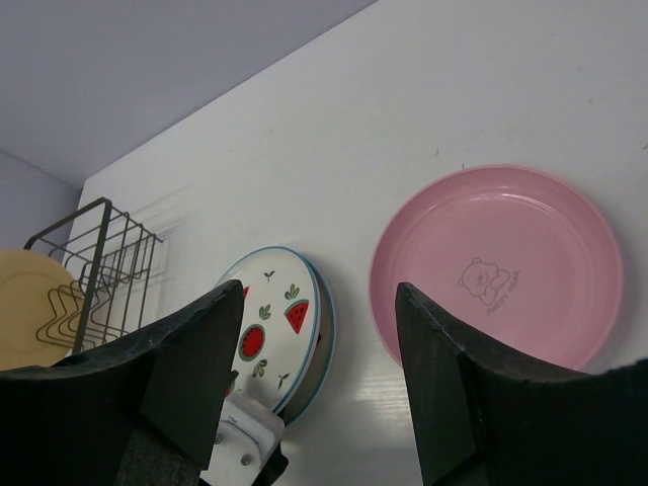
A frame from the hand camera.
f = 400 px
- The spot at column 404, row 437 or the spot at column 352, row 356: which one is nearer the camera? Reply in plain English.
- The spot at column 404, row 437, by the look of it.
- I'm trying to figure out how much farther back the spot at column 30, row 169 is than the spot at column 276, row 296. Any idea? Reply in plain English.
- Roughly 17.3 in.
- What distance separates the spot at column 76, row 42 from the camera? Reply in plain English.
- Depth: 24.4 in.
- Give an estimate of the distance between the spot at column 586, row 35 and the spot at column 30, row 169. Reply in plain English.
- It's about 41.3 in.
- Tell me if the spot at column 185, row 370 is nearer to the camera than 2 in. Write 1 for yes and 0 for no.
- 0
- Give the depth of the spot at column 586, row 35 relative to the camera. Reply in plain English.
- 14.9 in or so.
